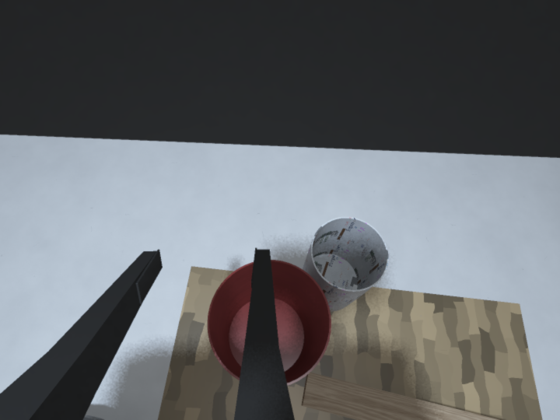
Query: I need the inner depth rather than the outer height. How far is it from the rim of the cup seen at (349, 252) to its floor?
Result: 10 centimeters
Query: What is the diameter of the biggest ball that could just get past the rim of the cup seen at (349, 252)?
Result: 7 centimeters
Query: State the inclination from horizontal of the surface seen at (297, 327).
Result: 1°
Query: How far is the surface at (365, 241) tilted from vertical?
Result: 1°
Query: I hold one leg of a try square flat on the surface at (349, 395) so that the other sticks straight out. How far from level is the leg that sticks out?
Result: 90°
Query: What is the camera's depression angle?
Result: 64°
